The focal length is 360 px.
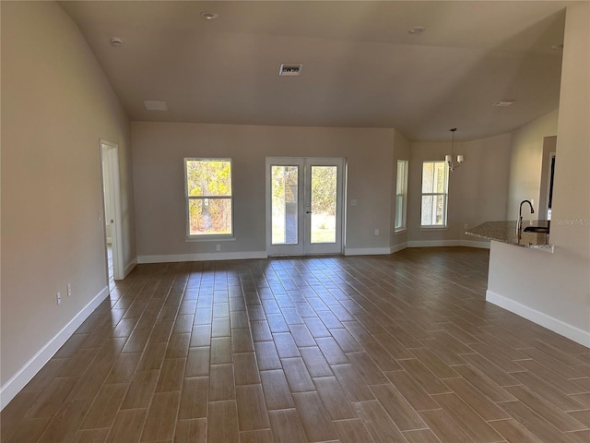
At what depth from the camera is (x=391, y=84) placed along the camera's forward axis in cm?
511

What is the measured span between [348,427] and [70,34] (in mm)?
4180

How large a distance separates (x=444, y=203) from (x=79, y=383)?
24.9 ft

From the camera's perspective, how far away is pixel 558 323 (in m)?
3.38

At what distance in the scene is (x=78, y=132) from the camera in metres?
3.72

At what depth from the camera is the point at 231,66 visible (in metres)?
4.52

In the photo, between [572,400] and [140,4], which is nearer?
[572,400]

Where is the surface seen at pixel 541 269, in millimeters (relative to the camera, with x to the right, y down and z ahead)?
(2456, 482, 3562)

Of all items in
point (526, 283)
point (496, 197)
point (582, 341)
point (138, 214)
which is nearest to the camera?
point (582, 341)

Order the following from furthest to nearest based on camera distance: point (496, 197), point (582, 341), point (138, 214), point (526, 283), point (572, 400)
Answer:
point (496, 197), point (138, 214), point (526, 283), point (582, 341), point (572, 400)

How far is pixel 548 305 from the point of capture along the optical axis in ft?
11.5

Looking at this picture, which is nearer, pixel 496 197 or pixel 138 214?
pixel 138 214

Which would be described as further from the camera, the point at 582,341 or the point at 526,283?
the point at 526,283

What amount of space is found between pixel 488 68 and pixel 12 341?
577 centimetres

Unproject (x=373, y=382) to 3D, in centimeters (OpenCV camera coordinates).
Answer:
(57, 116, 257)

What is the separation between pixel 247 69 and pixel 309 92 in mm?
1071

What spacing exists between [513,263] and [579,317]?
855mm

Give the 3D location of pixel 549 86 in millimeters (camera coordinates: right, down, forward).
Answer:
(3811, -2019, 5348)

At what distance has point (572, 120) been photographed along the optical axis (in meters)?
3.21

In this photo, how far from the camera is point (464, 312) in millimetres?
3969

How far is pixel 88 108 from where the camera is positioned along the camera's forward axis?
13.2ft

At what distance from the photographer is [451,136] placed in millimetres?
7488

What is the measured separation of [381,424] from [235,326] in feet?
5.98
